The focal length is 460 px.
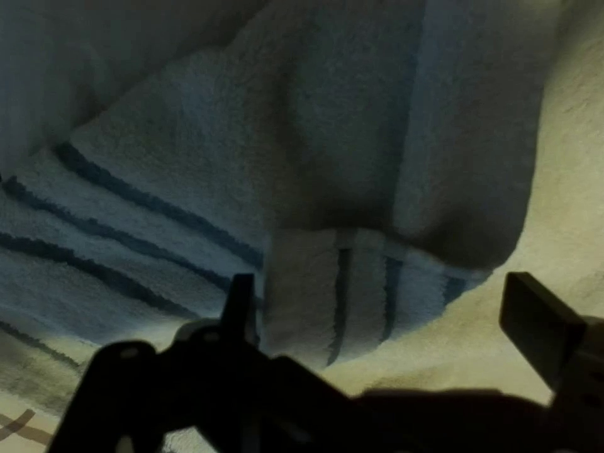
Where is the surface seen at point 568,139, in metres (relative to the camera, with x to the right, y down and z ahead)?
(0.119, -0.039, 0.209)

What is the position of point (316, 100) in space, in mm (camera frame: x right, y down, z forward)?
(5, -44, 161)

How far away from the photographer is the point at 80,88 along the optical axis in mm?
171

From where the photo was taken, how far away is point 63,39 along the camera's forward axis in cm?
16.4

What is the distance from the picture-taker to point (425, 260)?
6.77 inches

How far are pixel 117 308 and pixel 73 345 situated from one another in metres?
0.058

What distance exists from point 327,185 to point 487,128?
0.058m

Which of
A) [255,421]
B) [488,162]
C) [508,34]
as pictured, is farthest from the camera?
[488,162]

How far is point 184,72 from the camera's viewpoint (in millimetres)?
160

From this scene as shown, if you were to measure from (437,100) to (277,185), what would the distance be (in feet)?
0.203

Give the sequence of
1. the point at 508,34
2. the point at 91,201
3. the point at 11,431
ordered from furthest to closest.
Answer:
the point at 11,431, the point at 91,201, the point at 508,34

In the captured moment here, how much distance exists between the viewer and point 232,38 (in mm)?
165

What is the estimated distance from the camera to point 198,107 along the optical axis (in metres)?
0.162

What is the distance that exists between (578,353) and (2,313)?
0.247 meters

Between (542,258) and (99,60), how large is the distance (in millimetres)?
211

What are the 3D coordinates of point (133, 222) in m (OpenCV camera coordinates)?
(-0.068, -0.002, 0.185)

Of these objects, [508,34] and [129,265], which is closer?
[508,34]

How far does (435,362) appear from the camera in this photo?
0.779 ft

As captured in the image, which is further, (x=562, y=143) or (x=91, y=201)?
(x=562, y=143)

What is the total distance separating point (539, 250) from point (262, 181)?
141 mm

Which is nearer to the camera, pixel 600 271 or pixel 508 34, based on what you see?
pixel 508 34

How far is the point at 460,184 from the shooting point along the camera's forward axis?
0.164 meters

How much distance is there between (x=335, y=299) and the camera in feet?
0.589
